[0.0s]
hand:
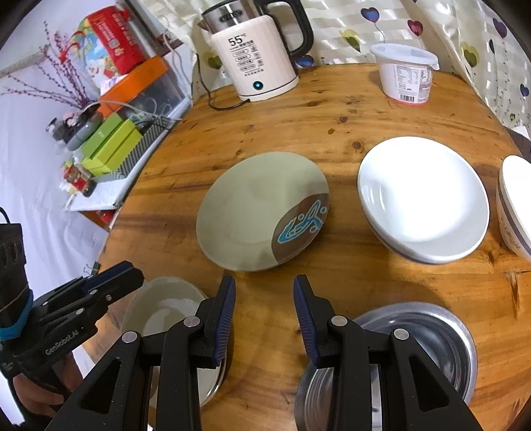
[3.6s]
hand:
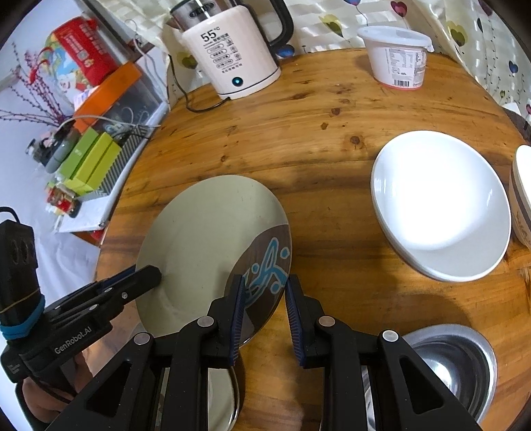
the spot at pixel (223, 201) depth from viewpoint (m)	0.171
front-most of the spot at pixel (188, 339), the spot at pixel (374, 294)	spot at pixel (188, 339)
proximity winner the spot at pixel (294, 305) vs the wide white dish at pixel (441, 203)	spot at pixel (294, 305)
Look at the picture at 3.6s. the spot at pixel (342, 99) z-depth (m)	0.258
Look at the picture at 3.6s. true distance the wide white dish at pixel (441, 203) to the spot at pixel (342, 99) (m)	0.213
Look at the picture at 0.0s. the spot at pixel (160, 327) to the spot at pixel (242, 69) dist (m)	0.450
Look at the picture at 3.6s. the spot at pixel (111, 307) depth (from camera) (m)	0.108
